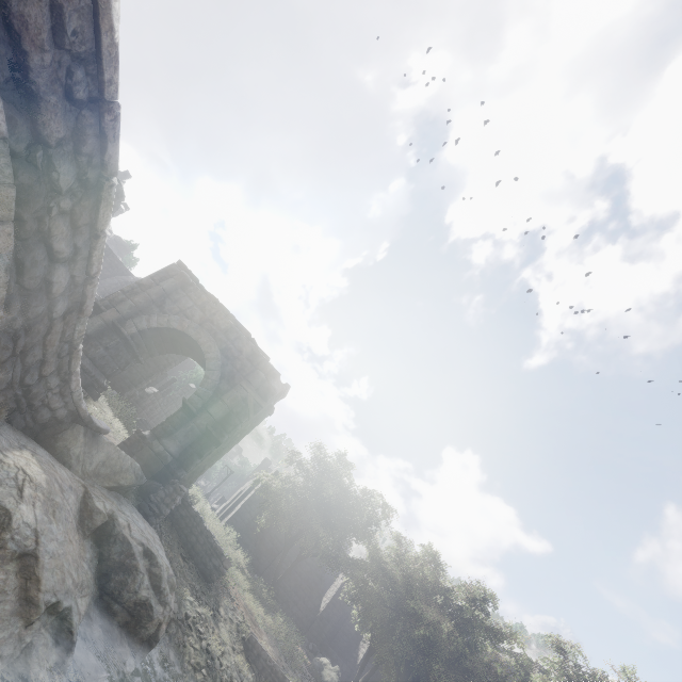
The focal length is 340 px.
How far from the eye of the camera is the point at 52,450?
20.6 ft

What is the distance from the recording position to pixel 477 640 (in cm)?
1538

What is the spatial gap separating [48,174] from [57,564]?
5022 mm

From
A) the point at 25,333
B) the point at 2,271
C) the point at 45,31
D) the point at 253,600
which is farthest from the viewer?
the point at 253,600

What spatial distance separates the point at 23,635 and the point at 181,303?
12.2m

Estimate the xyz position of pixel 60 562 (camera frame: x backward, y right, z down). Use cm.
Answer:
(-477, -392, 309)

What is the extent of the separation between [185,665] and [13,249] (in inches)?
358

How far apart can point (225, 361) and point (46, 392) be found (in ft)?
28.5

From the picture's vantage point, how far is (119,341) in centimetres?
1342

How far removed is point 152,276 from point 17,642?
13.3 metres

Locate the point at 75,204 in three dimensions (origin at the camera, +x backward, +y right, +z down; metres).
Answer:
(-3.33, -2.60, -1.34)

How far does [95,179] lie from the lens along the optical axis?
329 centimetres

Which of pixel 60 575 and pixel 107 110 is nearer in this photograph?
pixel 107 110

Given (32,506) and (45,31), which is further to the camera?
(32,506)

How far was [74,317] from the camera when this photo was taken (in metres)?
4.55

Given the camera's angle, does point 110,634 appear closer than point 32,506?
No

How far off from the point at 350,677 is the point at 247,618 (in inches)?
812

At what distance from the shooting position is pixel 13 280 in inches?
137

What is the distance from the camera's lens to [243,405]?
44.5 ft

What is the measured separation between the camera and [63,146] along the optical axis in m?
2.86

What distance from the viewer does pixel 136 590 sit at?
6312mm

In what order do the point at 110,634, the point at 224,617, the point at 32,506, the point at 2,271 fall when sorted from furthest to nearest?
1. the point at 224,617
2. the point at 110,634
3. the point at 32,506
4. the point at 2,271

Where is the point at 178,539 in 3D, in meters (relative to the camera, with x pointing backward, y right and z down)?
(-11.11, -5.29, 6.47)
